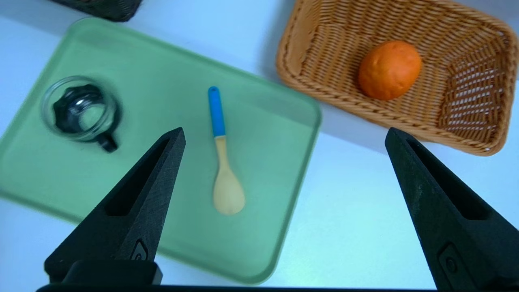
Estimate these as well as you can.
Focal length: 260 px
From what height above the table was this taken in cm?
about 35.9cm
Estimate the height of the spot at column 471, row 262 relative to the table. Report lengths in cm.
about 29.3cm
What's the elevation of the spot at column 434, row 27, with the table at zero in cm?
about 5.8cm
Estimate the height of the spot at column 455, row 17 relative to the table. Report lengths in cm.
about 7.8cm
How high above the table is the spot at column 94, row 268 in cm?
about 29.6cm
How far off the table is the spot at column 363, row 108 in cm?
about 8.5cm
